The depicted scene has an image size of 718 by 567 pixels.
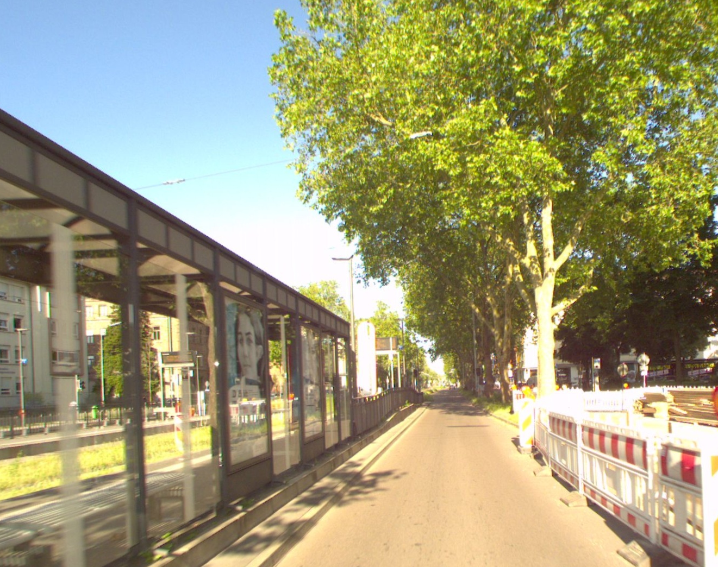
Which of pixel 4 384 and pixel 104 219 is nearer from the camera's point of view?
pixel 104 219

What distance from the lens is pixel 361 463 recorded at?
9501mm

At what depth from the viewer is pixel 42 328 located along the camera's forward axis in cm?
6363

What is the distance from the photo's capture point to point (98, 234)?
4256mm

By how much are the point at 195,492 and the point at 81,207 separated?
8.07 feet

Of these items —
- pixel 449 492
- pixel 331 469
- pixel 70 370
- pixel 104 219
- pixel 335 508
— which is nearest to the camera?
pixel 70 370

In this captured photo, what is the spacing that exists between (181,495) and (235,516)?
516mm

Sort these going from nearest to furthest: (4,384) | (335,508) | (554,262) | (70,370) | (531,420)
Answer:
(70,370) < (335,508) < (531,420) < (554,262) < (4,384)

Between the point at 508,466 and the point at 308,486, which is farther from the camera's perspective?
the point at 508,466

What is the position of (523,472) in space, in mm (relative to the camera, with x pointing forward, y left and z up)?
(8209, -2784, -3124)

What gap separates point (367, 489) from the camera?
7.49 m

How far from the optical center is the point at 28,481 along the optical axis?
10.3 meters

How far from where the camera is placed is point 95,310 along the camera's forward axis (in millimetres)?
85219

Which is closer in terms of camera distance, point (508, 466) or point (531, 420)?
point (508, 466)

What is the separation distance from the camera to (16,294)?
6276 cm

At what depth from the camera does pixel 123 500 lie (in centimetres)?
393

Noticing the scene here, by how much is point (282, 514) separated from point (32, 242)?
3652 millimetres

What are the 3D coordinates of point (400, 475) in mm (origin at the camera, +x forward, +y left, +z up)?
(8530, -731, -3197)

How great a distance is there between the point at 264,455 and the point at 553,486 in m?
4.08

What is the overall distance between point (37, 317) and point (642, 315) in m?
61.0

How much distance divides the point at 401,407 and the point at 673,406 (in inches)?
460

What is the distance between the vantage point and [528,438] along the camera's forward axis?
11.3m

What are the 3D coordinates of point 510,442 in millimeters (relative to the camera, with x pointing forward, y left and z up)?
(12845, -3984, -4046)
